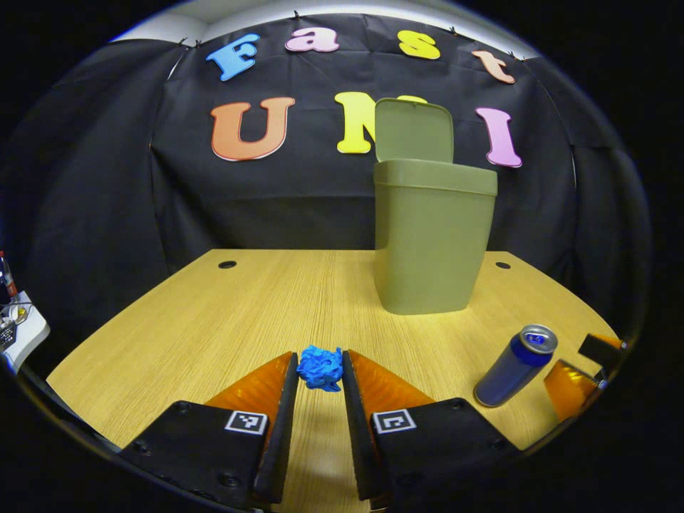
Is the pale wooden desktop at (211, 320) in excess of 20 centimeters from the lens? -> yes
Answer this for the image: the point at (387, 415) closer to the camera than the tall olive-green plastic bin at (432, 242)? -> yes
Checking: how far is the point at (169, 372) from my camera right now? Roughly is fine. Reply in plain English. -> From the viewpoint of this photo, the point at (169, 372) is 21 centimeters away.
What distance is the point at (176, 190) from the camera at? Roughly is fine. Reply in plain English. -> From the lens, the point at (176, 190) is about 66 centimeters away.
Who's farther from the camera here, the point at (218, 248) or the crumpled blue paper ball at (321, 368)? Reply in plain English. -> Between the point at (218, 248) and the crumpled blue paper ball at (321, 368), the object deeper in the scene is the point at (218, 248).
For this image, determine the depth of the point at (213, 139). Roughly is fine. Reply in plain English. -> The distance from the camera to the point at (213, 139) is 62 centimeters.
